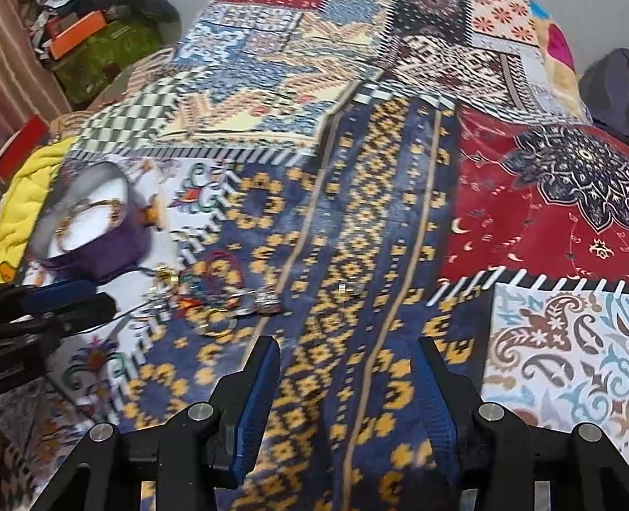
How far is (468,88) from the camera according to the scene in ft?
1.260

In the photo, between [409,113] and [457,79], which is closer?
[409,113]

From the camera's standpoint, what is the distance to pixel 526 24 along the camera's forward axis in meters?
0.437

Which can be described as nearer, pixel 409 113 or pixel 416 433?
pixel 416 433

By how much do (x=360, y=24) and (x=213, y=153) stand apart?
43.5 centimetres

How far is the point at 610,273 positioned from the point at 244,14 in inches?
27.60

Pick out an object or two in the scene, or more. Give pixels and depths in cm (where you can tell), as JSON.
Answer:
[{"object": "tin", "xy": [96, 239], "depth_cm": 20.1}, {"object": "patchwork quilt", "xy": [547, 206], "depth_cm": 14.5}, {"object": "dark bag", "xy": [614, 89]}]

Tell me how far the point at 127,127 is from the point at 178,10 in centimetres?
155.5

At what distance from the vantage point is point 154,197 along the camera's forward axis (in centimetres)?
25.1

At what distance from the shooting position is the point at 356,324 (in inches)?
6.83

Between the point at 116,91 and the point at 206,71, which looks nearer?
the point at 206,71

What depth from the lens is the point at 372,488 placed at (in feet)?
0.350

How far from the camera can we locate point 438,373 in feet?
0.303

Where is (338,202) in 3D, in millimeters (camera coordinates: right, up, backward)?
(15, 33, -215)

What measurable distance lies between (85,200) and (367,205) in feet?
0.728

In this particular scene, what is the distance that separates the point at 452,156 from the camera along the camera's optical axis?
0.203 metres

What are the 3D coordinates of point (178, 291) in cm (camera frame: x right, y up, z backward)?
(-8.4, -2.2, -19.9)

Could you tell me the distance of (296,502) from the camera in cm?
12.0
